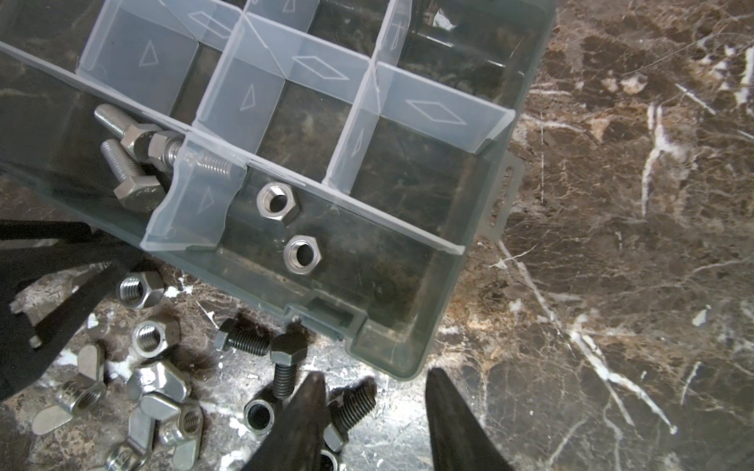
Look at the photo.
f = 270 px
- From the gripper's fingertips, is the dark nut at [259, 416] at most 7 cm away in a straight line? Answer yes or no.
- no
- Which vertical direction, in this photo, should the gripper move to close the distance between itself and the black screw at [352, 407]?
- down
- Quick check: is the end effector to the left of the black screw at [352, 407]? Answer yes or no.
- no
- Assess: does a 8 cm forward motion of the gripper leave the fingertips short of the black screw at [352, 407]? Answer yes or no.
- no
